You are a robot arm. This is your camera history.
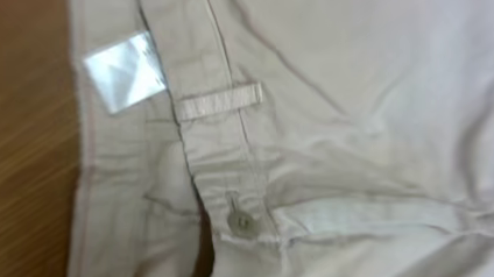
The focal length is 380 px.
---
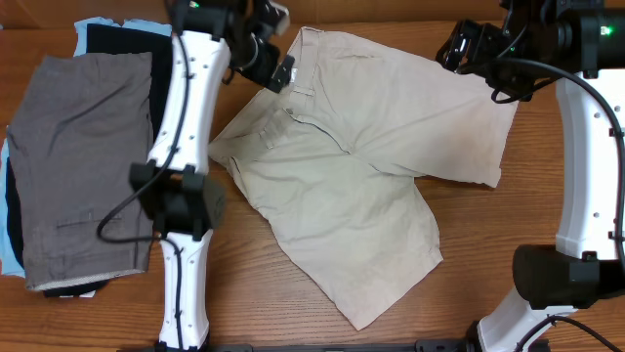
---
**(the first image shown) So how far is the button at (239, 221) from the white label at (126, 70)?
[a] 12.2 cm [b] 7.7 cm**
[a]

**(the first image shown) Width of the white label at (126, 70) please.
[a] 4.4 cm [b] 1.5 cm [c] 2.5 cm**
[a]

